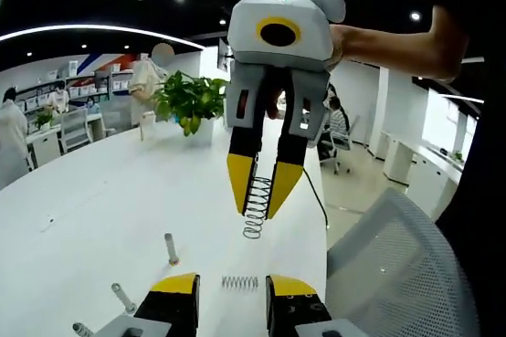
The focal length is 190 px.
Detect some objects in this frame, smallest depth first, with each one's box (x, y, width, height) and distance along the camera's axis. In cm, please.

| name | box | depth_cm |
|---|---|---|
| small metal cylinder | [111, 283, 25, 31] | 18.8 |
| small metal cylinder | [164, 233, 15, 33] | 27.8 |
| green potted plant | [153, 71, 74, 72] | 69.7 |
| gray mesh chair | [100, 97, 32, 39] | 212.7 |
| gray mesh chair | [321, 115, 38, 59] | 252.2 |
| white cabinet | [368, 132, 23, 29] | 352.0 |

